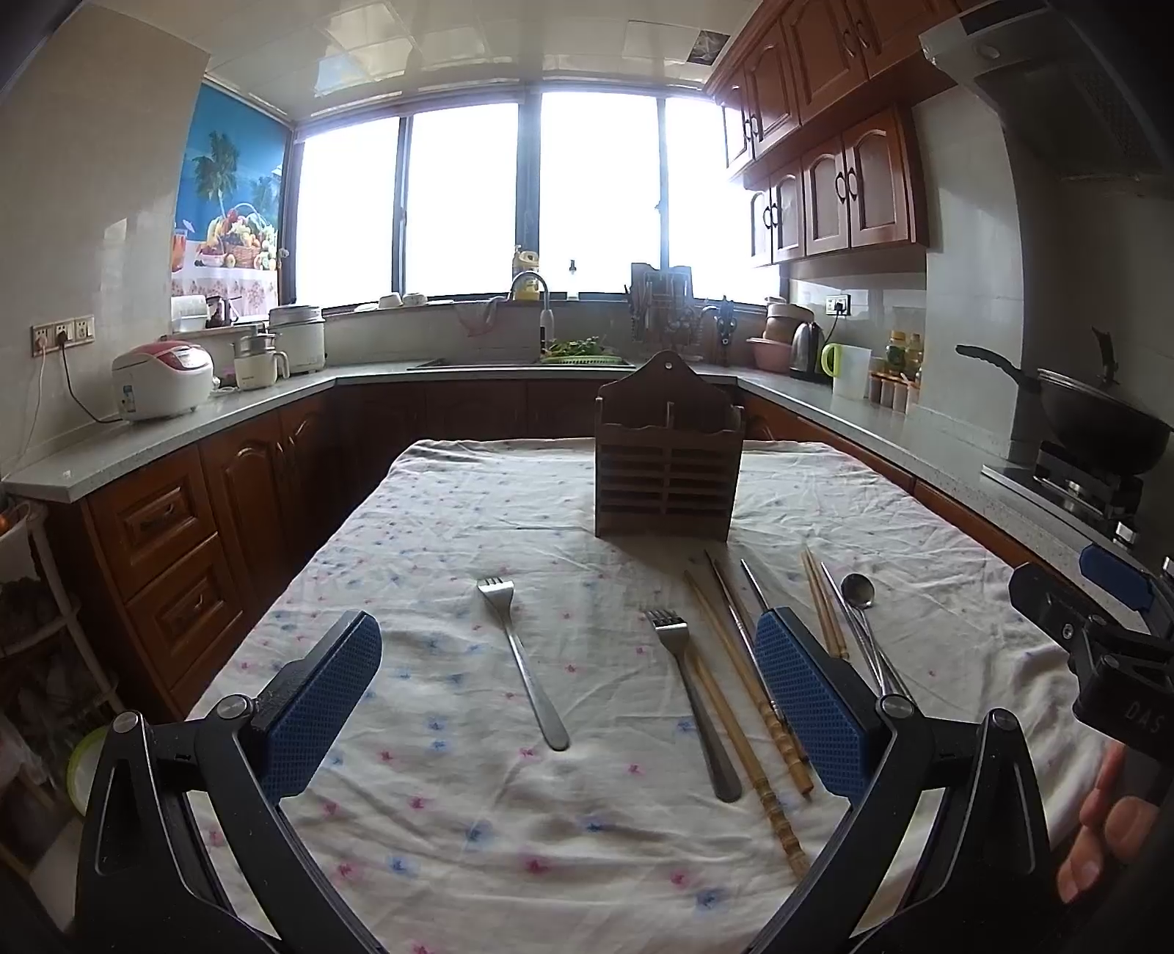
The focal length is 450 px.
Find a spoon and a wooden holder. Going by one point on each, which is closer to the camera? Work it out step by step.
Spoon: pixel (858, 591), depth ≈ 33.5 cm
Wooden holder: pixel (670, 432), depth ≈ 42.2 cm
Comparison: 33.5 < 42.2
Answer: spoon
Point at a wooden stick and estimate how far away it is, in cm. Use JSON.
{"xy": [784, 743], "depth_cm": 20.6}
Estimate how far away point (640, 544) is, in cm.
44.7
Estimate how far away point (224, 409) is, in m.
0.974
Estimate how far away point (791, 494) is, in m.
0.570
